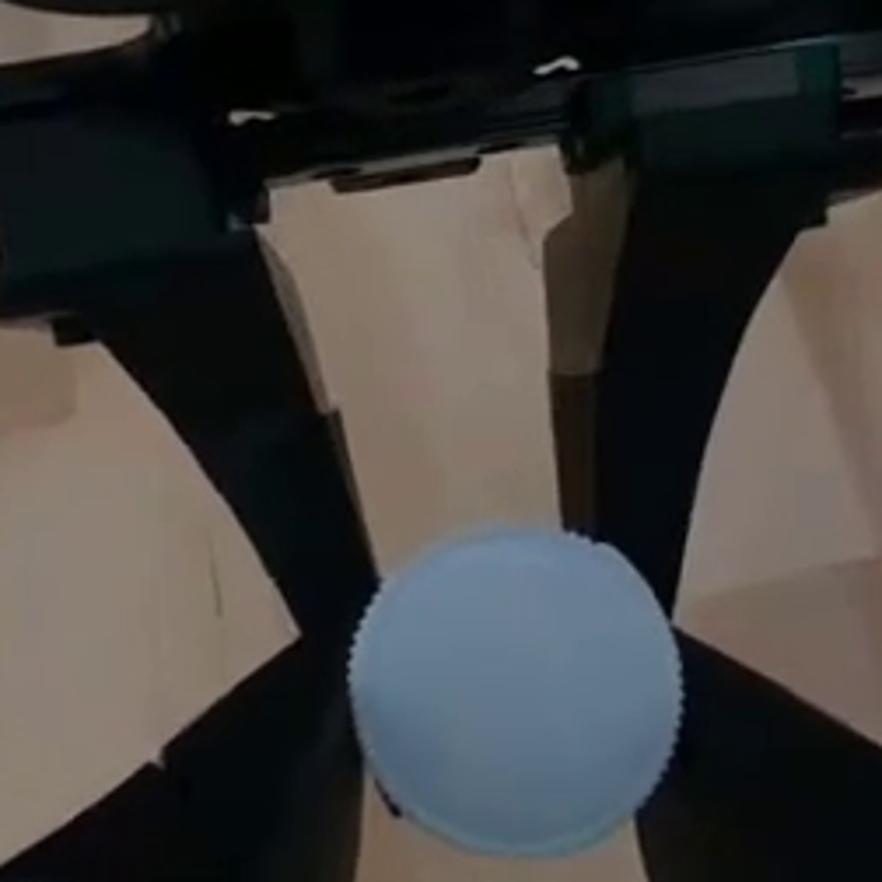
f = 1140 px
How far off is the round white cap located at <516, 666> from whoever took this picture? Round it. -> Approximately 9 centimeters.
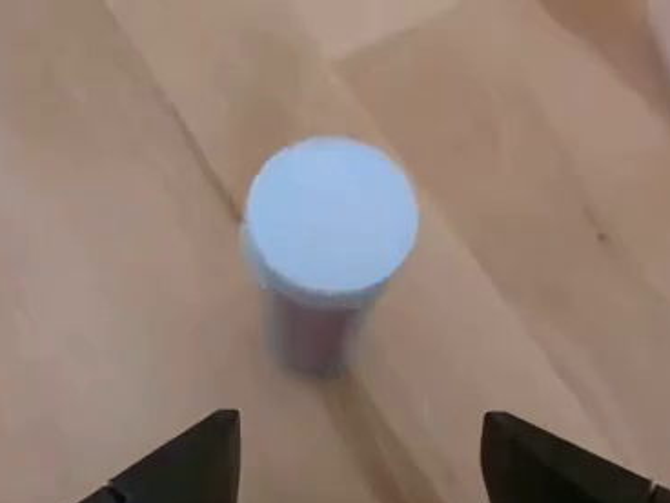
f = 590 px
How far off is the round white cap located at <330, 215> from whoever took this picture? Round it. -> Approximately 9 centimeters.
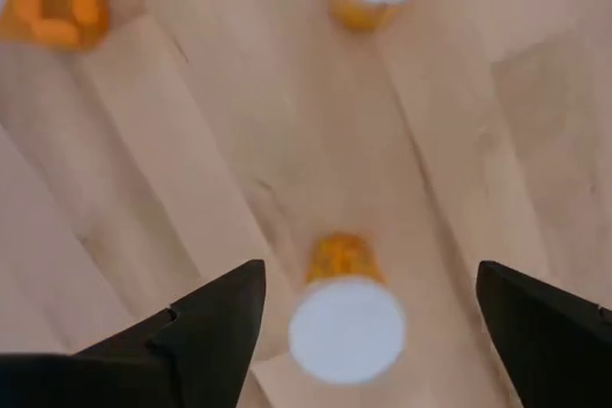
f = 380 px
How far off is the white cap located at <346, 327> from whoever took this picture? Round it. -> Approximately 15 centimeters.
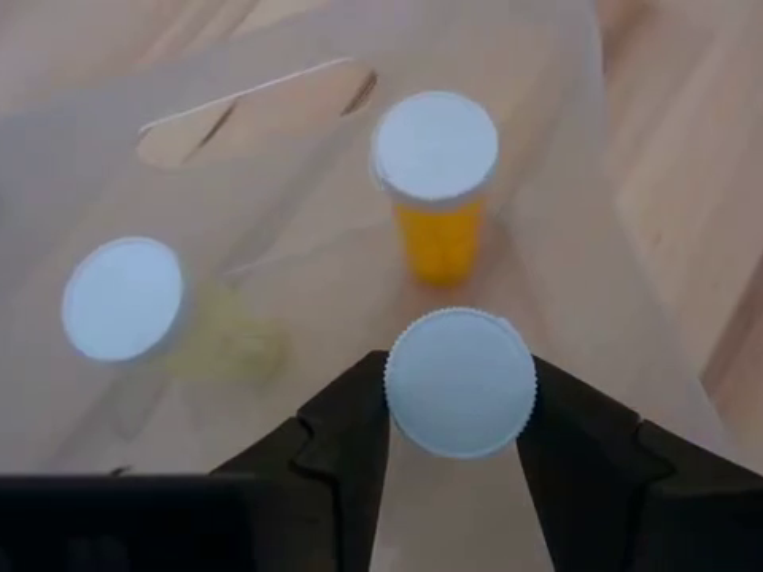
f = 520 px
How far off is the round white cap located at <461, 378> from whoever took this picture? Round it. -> Approximately 9 centimeters.
